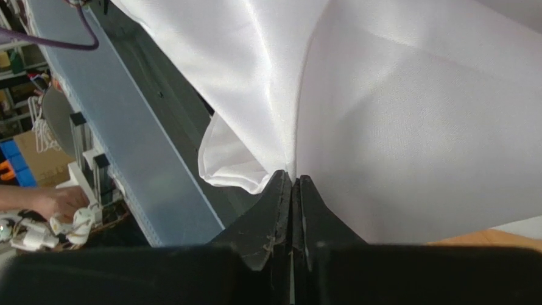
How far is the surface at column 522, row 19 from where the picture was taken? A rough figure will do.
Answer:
Roughly 5 in.
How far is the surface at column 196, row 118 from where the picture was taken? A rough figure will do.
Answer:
Roughly 16 in.
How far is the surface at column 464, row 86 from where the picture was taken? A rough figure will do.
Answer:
Roughly 5 in.
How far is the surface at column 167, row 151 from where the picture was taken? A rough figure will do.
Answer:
Roughly 20 in.
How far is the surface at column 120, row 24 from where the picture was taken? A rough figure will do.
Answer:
Roughly 18 in.
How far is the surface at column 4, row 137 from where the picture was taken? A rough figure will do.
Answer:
Roughly 185 in.
